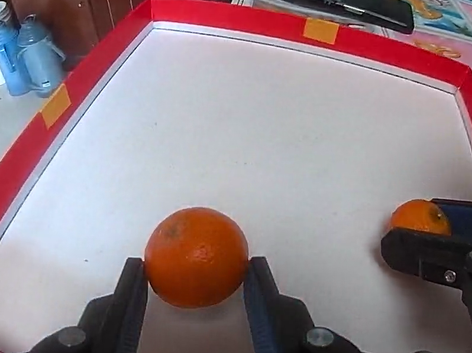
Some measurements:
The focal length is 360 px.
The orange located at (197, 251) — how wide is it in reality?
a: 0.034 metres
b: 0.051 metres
a
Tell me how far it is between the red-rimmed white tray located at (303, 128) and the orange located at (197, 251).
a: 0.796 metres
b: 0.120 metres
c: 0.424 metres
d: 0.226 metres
b
